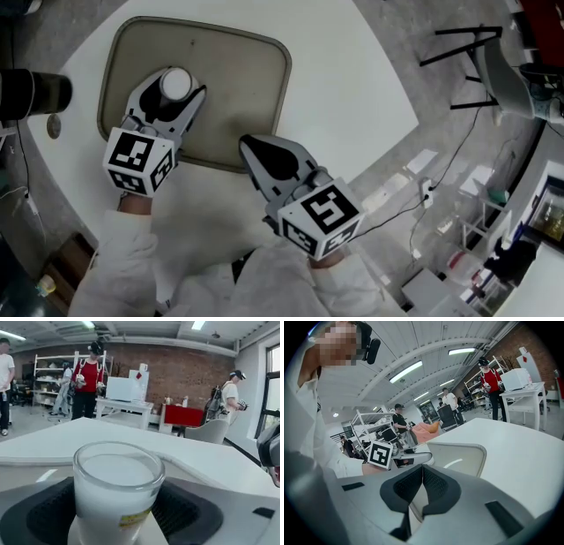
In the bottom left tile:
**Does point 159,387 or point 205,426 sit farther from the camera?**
Point 159,387

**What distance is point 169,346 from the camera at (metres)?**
3.33 meters

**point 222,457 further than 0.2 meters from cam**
Yes

